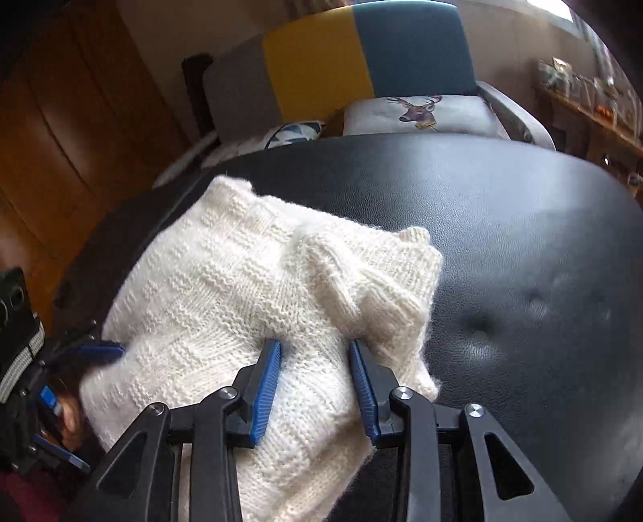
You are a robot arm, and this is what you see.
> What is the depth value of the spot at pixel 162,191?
About 24 inches.
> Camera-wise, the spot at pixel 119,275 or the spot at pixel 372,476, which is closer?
The spot at pixel 372,476.
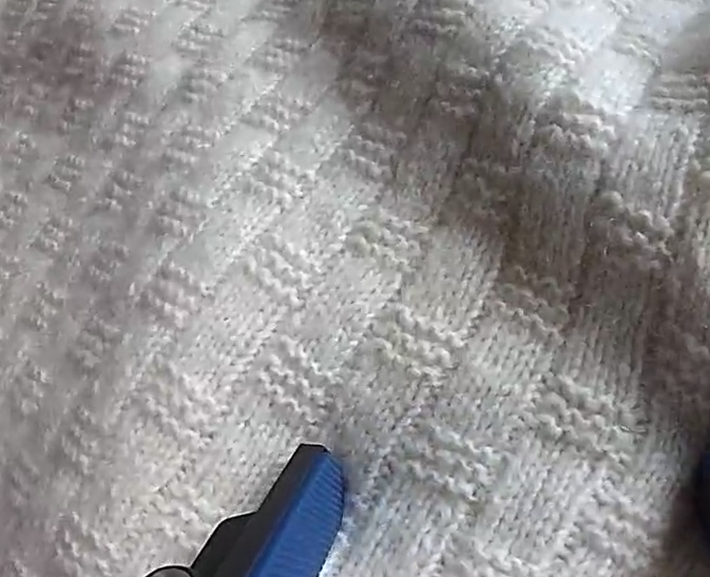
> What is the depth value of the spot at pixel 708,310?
About 4 inches.
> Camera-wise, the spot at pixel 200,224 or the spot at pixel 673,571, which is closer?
The spot at pixel 673,571.
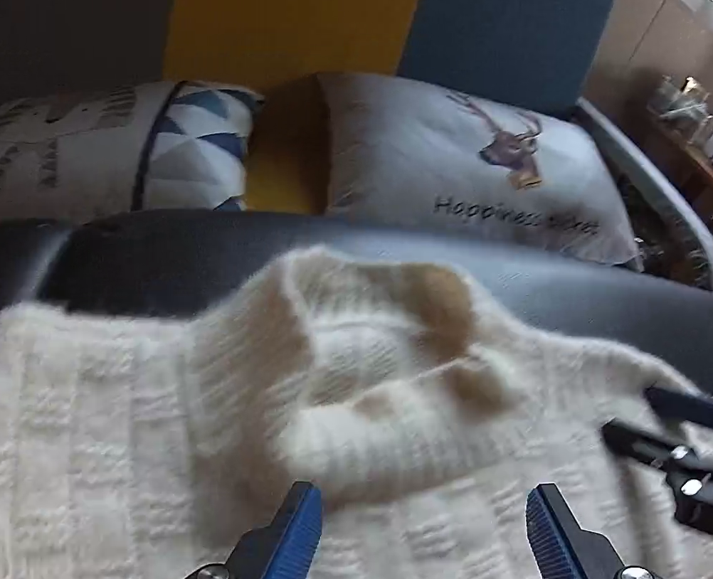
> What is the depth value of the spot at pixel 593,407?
About 7 inches.
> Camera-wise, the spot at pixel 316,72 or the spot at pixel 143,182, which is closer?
The spot at pixel 143,182.
